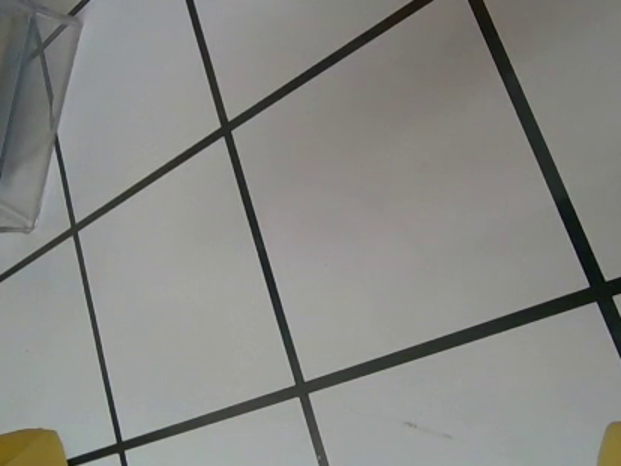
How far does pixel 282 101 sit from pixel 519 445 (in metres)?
0.14

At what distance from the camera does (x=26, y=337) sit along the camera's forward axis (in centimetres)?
29.3

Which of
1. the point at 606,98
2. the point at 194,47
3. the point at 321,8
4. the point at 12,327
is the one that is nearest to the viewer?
the point at 606,98

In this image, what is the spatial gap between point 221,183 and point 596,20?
0.445 feet

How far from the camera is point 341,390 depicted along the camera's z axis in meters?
0.19

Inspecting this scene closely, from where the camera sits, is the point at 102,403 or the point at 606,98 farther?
the point at 102,403

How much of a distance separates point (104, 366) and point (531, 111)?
20.1 centimetres

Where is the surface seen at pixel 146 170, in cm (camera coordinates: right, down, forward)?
(-6.9, -2.6, 25.0)

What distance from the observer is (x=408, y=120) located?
0.18m

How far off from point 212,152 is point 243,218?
0.101ft

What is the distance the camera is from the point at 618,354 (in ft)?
0.48

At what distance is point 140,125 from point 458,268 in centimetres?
15.2

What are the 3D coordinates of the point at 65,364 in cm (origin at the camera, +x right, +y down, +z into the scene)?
(-11.4, 6.1, 27.4)

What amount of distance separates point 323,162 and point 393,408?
83mm

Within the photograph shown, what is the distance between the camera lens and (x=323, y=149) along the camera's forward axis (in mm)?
201

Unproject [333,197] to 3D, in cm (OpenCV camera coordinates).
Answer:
(0.8, -1.2, 19.8)

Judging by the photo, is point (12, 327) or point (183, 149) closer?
point (183, 149)

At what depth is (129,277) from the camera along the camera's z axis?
0.25 meters

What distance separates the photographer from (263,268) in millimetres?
213

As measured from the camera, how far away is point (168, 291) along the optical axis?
0.783 ft

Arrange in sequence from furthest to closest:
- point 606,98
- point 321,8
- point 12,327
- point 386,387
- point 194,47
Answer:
point 12,327 → point 194,47 → point 321,8 → point 386,387 → point 606,98

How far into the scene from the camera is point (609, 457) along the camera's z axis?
88 mm

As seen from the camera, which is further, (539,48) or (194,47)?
(194,47)
